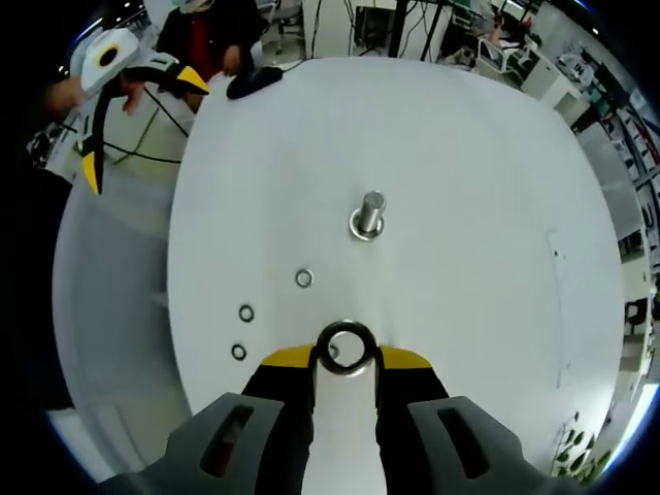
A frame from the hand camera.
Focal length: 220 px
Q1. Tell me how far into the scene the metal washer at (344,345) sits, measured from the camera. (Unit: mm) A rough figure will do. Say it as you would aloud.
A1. two hundred three millimetres

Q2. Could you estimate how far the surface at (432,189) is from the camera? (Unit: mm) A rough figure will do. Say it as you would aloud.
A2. two hundred forty-three millimetres

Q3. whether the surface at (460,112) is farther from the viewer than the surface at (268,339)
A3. yes

